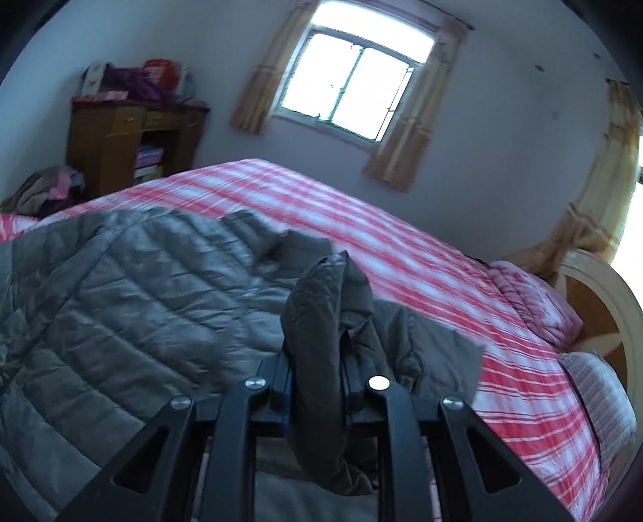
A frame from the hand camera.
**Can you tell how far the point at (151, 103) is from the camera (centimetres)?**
102.7 centimetres

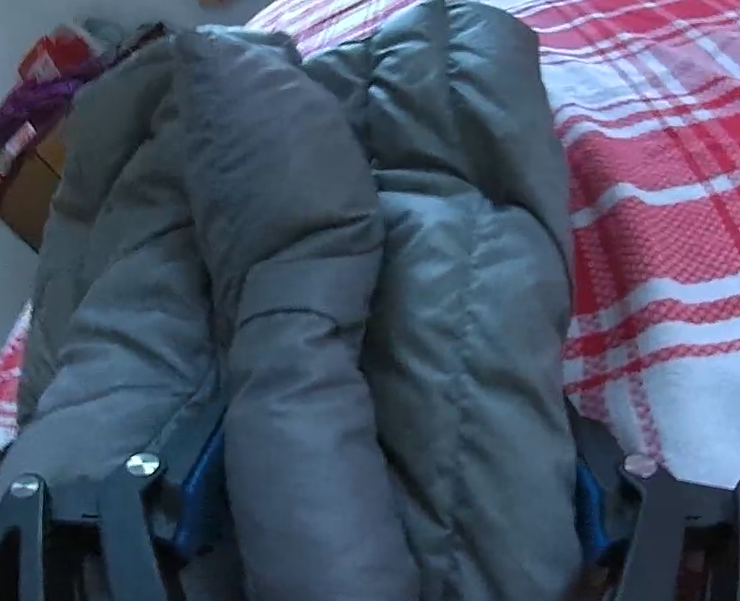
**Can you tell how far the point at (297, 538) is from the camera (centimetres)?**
7.4 centimetres

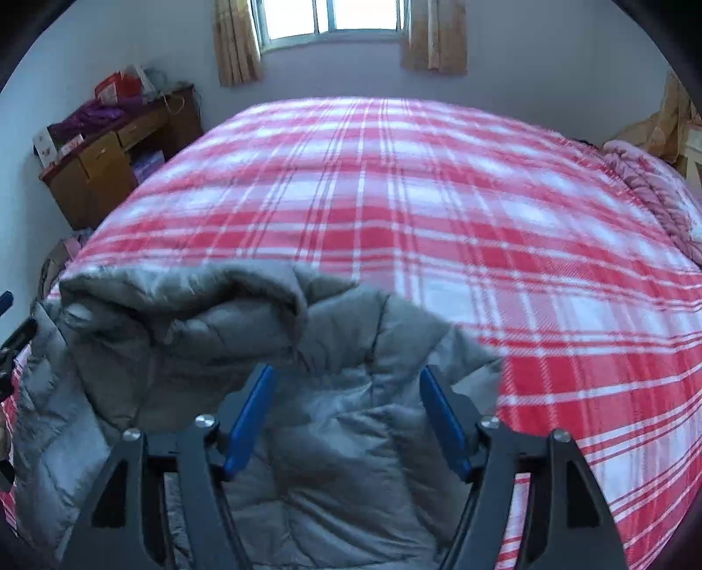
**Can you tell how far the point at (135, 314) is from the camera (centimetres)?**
16.6 centimetres

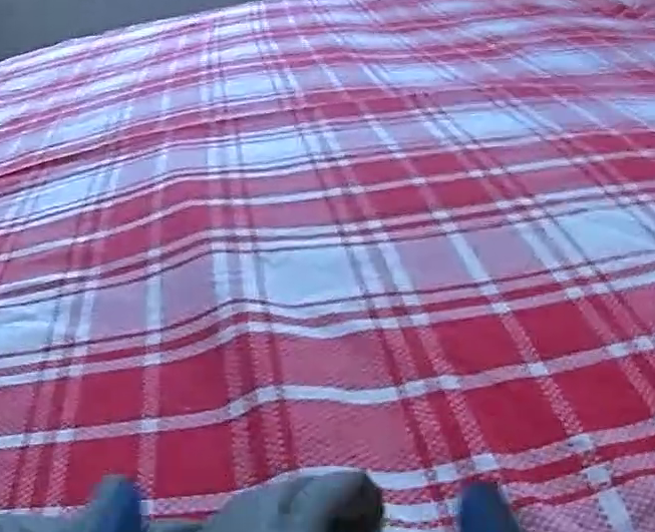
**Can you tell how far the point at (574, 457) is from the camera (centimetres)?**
20.2 centimetres

